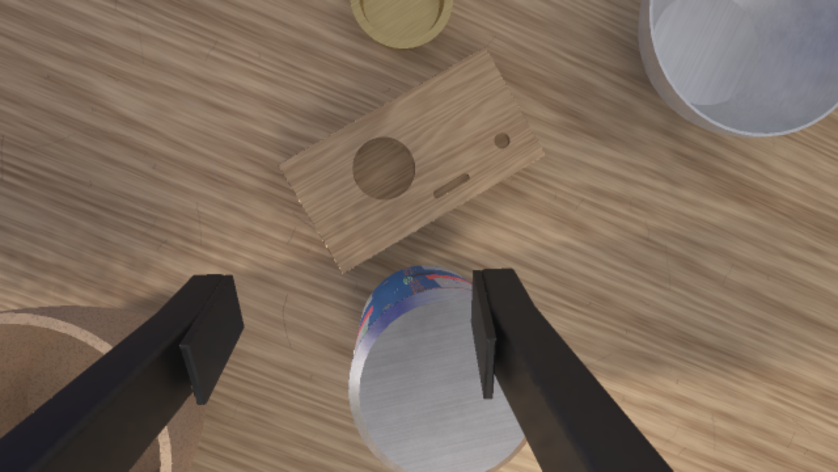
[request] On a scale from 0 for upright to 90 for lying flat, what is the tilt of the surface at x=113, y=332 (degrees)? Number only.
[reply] 3
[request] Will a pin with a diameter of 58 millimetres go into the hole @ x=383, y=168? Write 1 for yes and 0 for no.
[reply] 0
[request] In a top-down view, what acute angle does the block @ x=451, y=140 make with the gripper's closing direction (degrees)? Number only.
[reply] 29
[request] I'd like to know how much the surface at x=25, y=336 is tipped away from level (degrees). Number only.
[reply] 78
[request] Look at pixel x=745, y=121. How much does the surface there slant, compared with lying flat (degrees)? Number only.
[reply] 55
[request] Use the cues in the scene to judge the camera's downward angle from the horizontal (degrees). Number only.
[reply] 85
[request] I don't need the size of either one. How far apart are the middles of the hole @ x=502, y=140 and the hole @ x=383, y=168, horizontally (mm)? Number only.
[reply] 65
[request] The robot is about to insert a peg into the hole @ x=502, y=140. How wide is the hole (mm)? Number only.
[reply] 9
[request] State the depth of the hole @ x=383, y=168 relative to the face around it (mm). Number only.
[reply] 14
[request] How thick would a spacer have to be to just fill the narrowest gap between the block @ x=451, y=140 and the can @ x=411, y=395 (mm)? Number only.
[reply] 15
